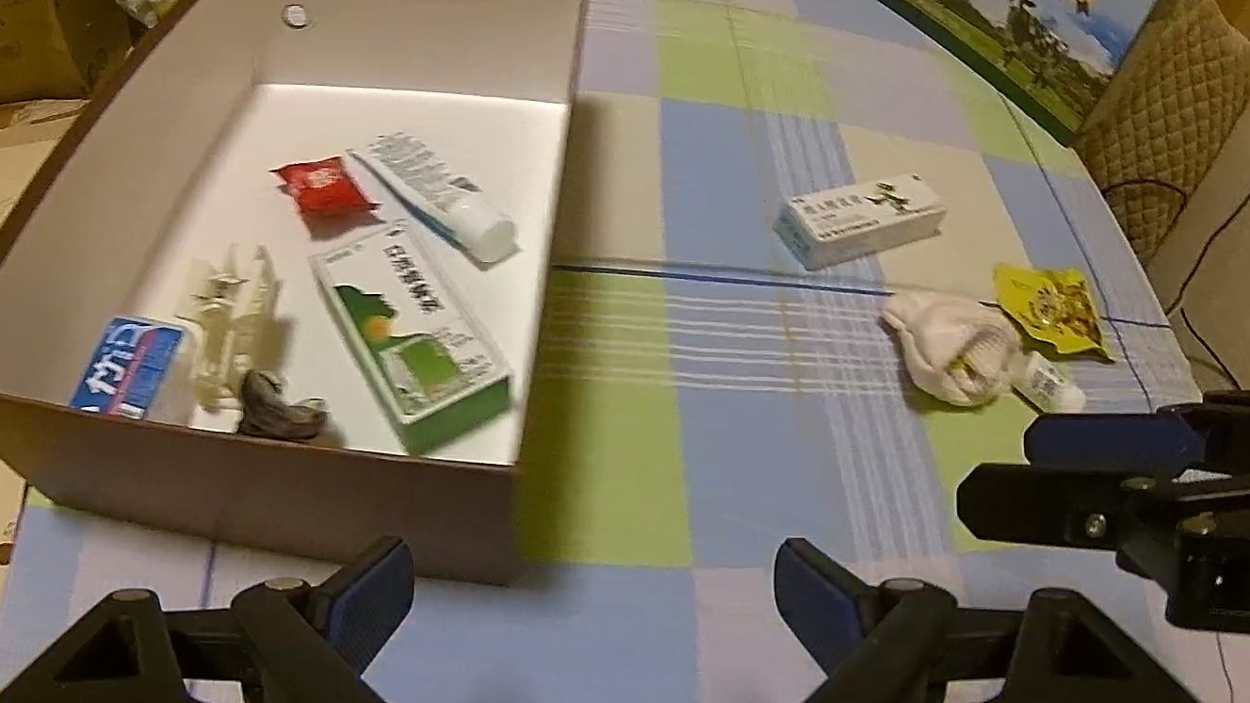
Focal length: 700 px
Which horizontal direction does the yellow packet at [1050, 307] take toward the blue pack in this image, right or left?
Left.
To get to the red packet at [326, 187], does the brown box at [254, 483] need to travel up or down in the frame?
Up.
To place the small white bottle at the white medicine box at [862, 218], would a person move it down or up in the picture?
Up.
